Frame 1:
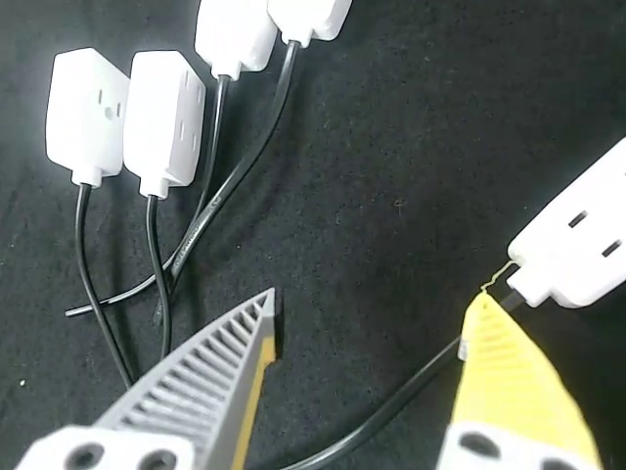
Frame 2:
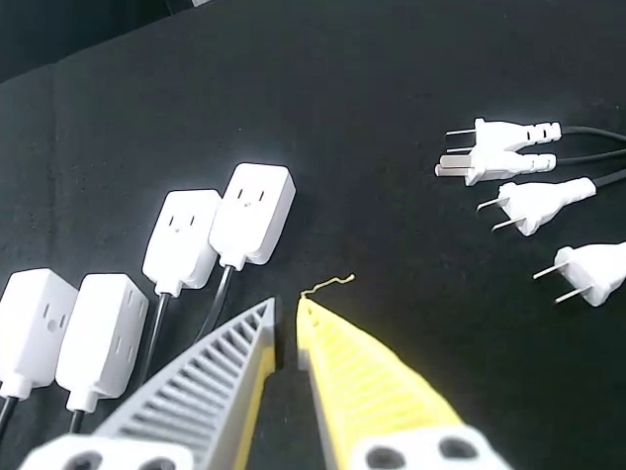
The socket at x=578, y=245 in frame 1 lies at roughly 5 inches from the camera.
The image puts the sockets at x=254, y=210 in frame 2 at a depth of 9 inches.
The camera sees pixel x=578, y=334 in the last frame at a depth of 7 inches.
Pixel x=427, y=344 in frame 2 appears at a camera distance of 8 inches.
